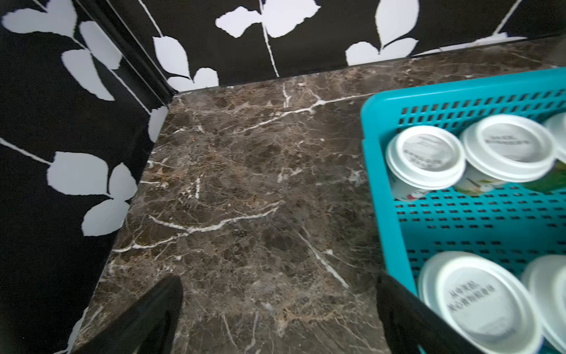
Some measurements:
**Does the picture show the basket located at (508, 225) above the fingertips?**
yes

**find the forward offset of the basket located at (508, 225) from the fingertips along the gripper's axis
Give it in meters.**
approximately 0.118 meters

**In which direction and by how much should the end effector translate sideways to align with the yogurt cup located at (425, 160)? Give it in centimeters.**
16.2 centimeters to the right

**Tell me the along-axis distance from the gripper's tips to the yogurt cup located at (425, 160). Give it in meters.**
approximately 0.137 meters

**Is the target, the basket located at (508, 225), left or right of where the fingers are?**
right

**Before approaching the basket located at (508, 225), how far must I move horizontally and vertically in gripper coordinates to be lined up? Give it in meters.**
0.270 meters to the right, then 0.070 meters down

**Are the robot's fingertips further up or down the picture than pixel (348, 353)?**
up

